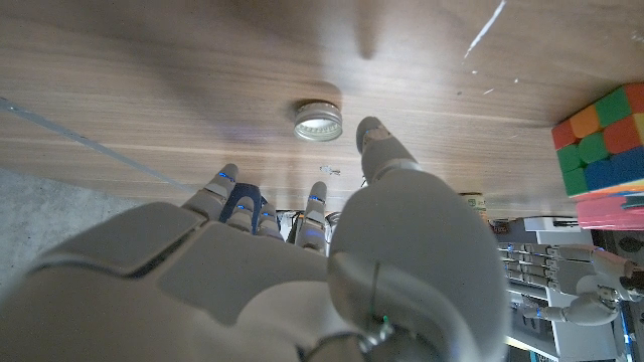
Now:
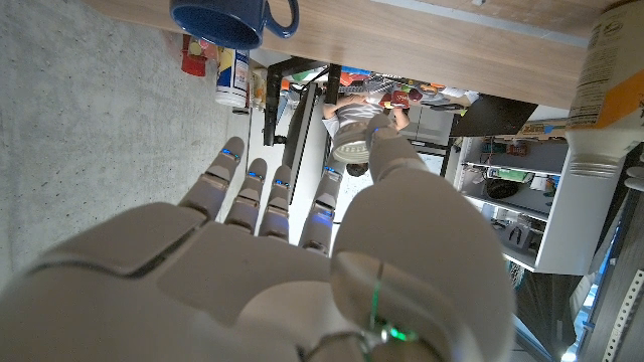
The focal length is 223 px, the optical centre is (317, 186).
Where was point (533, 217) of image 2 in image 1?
[535, 297]
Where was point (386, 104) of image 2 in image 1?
hidden
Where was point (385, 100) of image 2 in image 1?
hidden
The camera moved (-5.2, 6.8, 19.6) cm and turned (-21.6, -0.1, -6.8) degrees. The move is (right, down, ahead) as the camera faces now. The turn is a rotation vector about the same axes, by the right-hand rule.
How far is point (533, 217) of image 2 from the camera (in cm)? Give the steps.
In image 1: (535, 297)
Lens distortion: small, but non-square pixels can throw off triangulation
Depth ~ 167.5 cm
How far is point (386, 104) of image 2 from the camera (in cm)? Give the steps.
In image 1: hidden, so can't triangulate
Depth ~ 117.2 cm
